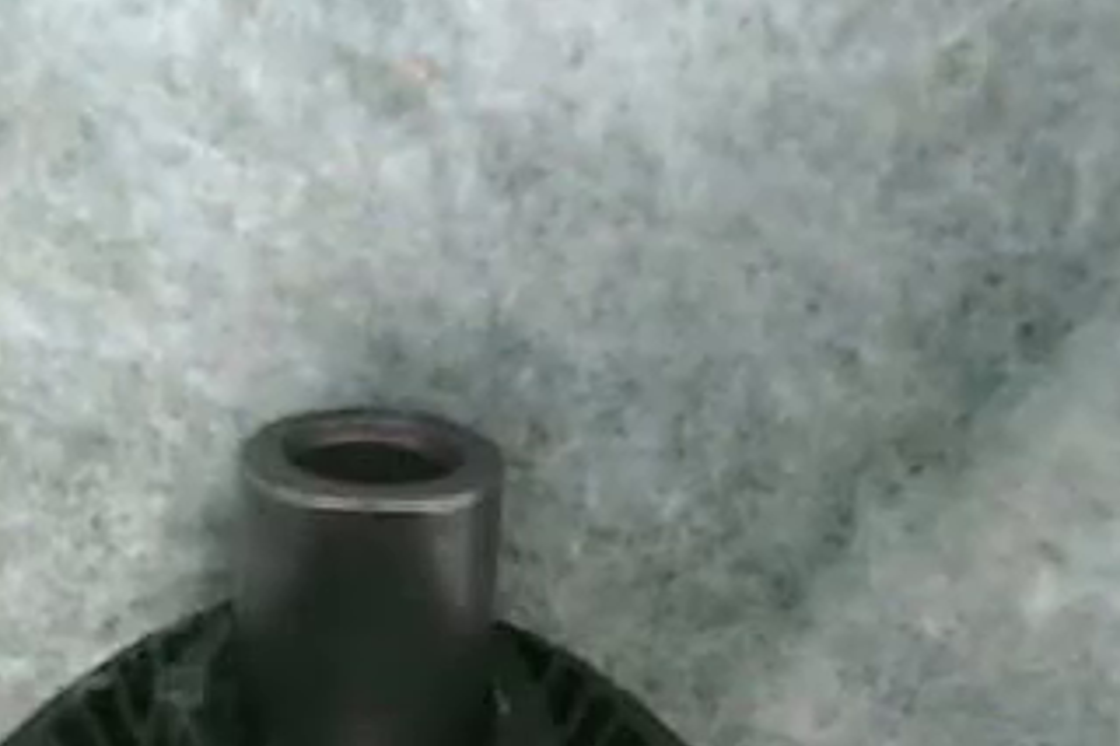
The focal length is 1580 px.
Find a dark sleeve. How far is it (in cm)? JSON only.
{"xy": [362, 618], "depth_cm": 10.3}
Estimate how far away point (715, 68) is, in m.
0.109
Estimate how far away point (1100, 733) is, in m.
0.124
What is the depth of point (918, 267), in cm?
11.3
